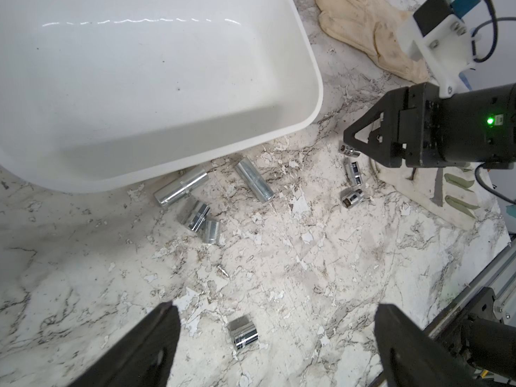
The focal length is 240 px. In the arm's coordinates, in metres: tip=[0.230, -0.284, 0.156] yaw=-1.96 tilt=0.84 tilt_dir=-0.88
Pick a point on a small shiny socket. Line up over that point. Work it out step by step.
Small shiny socket: at (194, 221)
Where the gripper would land: (203, 275)
Error right in the image ≈ -0.014 m
Error up in the image ≈ 0.045 m
Image right, in the arm's axes = (cos(yaw), sin(yaw)) = (cos(-1.96), sin(-1.96)) = (-0.379, -0.925)
Image up, in the arm's axes = (-sin(yaw), cos(yaw)) = (0.925, -0.379)
Move = error right · image right + error up · image up = -0.014 · (-0.379, -0.925) + 0.045 · (0.925, -0.379) = (0.047, -0.004) m
New position = tip + move = (0.230, -0.284) + (0.047, -0.004) = (0.277, -0.288) m
Length of the move = √(0.047² + (-0.004)²) = 0.047 m
Lined up already (within 0.02 m)? 0.047 ≥ 0.02, so no
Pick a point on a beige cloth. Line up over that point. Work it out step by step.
Beige cloth: at (360, 19)
Where the gripper would land: (203, 275)
Error right in the image ≈ 0.213 m
Error up in the image ≈ 0.348 m
Image right, in the arm's axes = (cos(yaw), sin(yaw)) = (cos(-1.96), sin(-1.96)) = (-0.379, -0.925)
Image up, in the arm's axes = (-sin(yaw), cos(yaw)) = (0.925, -0.379)
Move = error right · image right + error up · image up = 0.213 · (-0.379, -0.925) + 0.348 · (0.925, -0.379) = (0.241, -0.329) m
New position = tip + move = (0.230, -0.284) + (0.241, -0.329) = (0.471, -0.613) m
Length of the move = √(0.241² + (-0.329)²) = 0.408 m
Lined up already (within 0.02 m)? 0.408 ≥ 0.02, so no
